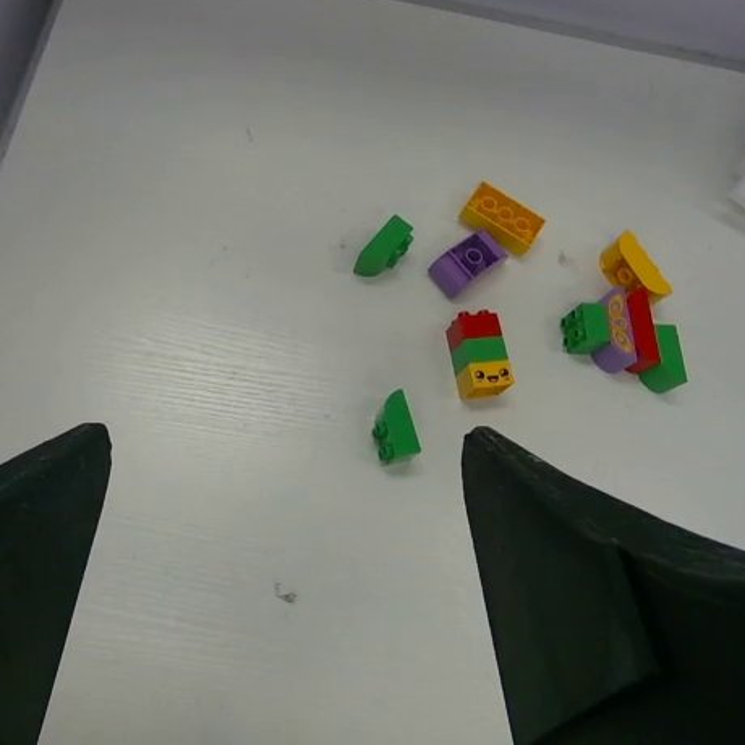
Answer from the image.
Query: After the wrist spins the camera half a turn around its viewing axis, where would the purple brick at (x=460, y=266) be relative to the green brick at (x=587, y=324): left or right? Answer in JSON.
Result: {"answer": "right"}
Query: If image x increased to the left instead, would the x of the purple brick at (x=460, y=266) minus the x of the green brick at (x=587, y=324) be positive or negative? Answer in JSON.
Result: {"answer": "positive"}
Query: In the camera view, is neither 'the gripper is right of the orange-yellow brick at (x=514, y=225)' nor 'the orange-yellow brick at (x=514, y=225) is left of the gripper' false? Answer in JSON.
Result: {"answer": "no"}
